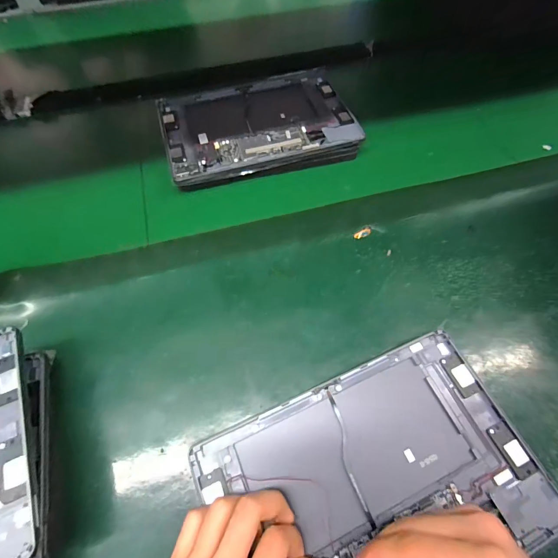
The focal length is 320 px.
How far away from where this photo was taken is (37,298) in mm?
331

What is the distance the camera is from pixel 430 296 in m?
0.341

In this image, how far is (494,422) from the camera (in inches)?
10.80

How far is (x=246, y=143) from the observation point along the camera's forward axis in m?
0.424

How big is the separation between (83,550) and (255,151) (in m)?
0.428

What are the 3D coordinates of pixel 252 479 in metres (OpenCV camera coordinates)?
(-0.022, 0.162, 0.259)

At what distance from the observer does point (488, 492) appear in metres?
0.251

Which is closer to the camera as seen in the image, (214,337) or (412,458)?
(412,458)

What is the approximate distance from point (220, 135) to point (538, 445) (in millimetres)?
482

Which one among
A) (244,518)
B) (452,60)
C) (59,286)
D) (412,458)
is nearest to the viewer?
(244,518)

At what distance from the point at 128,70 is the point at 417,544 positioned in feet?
4.409

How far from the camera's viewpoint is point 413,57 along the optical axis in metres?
0.771

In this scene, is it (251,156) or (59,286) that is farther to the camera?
(251,156)

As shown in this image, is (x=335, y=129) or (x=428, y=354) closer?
(x=428, y=354)

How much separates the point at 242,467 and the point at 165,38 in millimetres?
1267

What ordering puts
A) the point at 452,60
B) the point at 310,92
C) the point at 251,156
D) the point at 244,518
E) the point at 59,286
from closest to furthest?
the point at 244,518
the point at 59,286
the point at 251,156
the point at 310,92
the point at 452,60

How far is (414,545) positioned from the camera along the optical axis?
183 mm

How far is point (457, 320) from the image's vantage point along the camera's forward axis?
0.326 metres

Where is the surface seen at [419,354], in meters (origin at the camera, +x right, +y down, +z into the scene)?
(0.132, 0.071, 0.302)

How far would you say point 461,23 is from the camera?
0.691 m

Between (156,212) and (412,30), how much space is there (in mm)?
757

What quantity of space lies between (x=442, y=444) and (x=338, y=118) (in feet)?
1.334

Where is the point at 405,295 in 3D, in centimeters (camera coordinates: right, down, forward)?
(13.4, 1.8, 34.1)
